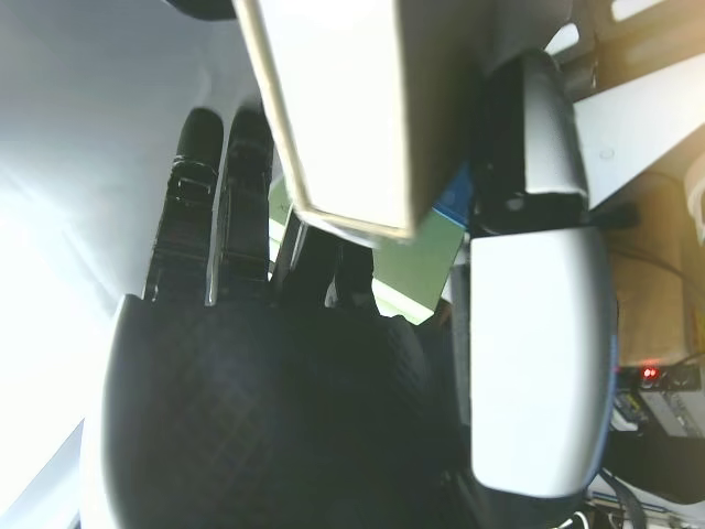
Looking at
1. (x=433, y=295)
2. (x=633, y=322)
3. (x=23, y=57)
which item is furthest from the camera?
(x=633, y=322)

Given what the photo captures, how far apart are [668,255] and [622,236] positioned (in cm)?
12.8

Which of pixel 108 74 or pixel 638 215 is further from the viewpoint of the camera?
pixel 638 215

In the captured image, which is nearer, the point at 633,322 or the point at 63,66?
the point at 63,66

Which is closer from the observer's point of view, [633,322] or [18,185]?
[18,185]

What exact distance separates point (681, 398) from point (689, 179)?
0.474 metres

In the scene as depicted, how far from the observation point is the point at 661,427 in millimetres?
745

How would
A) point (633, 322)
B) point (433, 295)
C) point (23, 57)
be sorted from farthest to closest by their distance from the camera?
1. point (633, 322)
2. point (433, 295)
3. point (23, 57)

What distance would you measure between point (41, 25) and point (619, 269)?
102.2 centimetres

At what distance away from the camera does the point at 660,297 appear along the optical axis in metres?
0.731

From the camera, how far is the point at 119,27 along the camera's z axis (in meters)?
0.244

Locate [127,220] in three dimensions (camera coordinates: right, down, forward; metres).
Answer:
(-0.230, -0.068, 0.352)

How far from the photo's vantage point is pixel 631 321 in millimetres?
750

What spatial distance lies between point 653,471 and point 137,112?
115.8 centimetres

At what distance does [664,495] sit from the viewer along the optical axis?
82.6 centimetres

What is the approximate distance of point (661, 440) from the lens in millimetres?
783

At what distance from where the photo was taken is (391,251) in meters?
0.320

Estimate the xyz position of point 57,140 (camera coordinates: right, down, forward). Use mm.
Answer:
(-217, -106, 252)

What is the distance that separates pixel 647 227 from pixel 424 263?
2.681 ft

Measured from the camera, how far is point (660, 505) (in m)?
0.896

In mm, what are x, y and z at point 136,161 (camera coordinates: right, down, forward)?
(-203, -115, 322)

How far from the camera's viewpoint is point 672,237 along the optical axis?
2.567 ft

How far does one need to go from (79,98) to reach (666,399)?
3.062 ft
